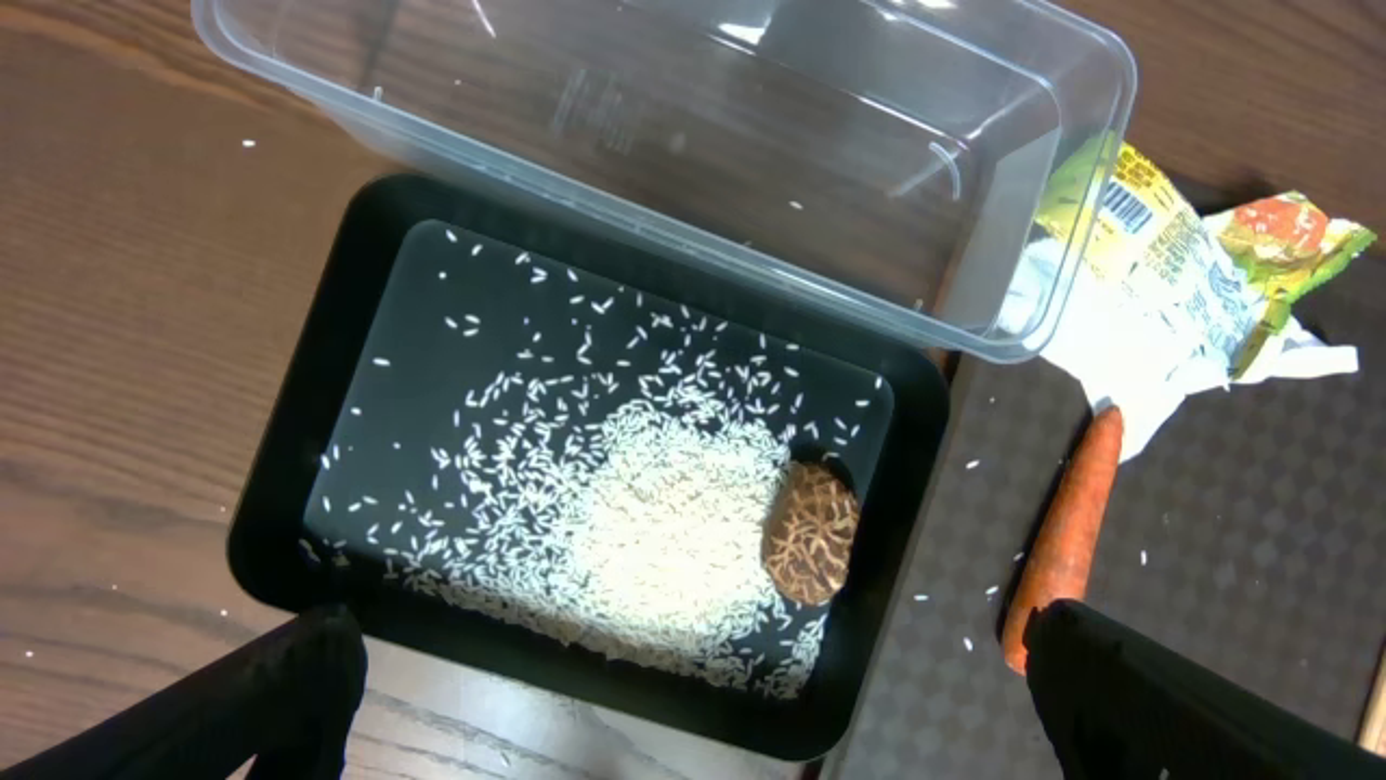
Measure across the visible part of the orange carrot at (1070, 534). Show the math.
Physical span ≈ 13.6 cm
Edge pixels: (1021, 671), (1116, 409)
Span in pixels = √((1116 - 1021)² + (671 - 409)²) = 279 px
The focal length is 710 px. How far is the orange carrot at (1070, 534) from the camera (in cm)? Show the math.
Depth = focal length · physical span / span in pixels = 710 · 13.6 / 279 = 34.6 cm
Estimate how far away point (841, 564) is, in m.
0.316
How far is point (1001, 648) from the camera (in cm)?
34.7
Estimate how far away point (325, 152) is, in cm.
32.6
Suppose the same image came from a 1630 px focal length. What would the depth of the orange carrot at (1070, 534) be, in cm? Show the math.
Depth = focal length · physical span / span in pixels = 1630 · 13.6 / 279 = 79.5 cm
